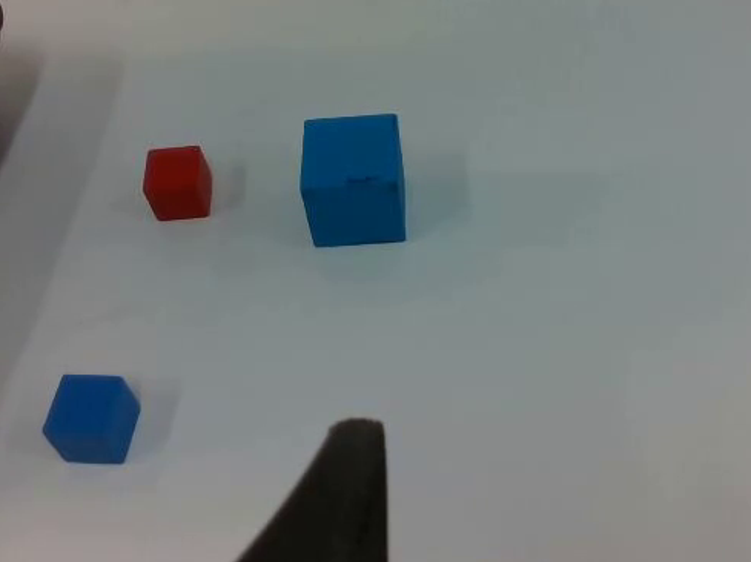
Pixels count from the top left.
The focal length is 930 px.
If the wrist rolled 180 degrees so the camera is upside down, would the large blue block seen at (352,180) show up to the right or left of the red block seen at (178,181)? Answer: left
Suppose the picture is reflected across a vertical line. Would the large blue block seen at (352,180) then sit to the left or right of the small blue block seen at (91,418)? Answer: left
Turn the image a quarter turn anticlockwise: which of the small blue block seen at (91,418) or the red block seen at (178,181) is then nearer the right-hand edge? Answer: the small blue block
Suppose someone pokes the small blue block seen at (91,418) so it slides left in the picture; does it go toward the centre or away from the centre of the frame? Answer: away from the centre
